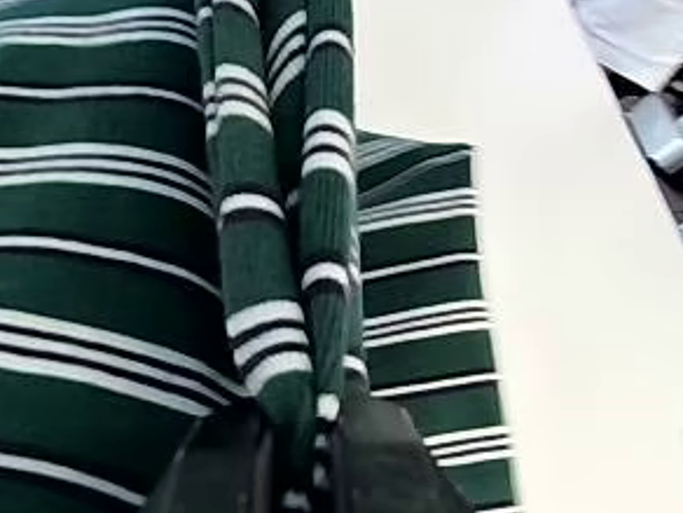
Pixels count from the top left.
Question: How much distance lies between the point at (305, 258) and the point at (663, 472), point to point (centimeters)?
Answer: 30.6 cm.

Question: How much distance lies between the point at (106, 481) and the point at (330, 22), point to point (centimeters)?
Answer: 7.4 cm.

Question: How much distance lies between the point at (99, 33) and the point at (134, 130), point to point (centimeters)?
Answer: 4.0 cm.

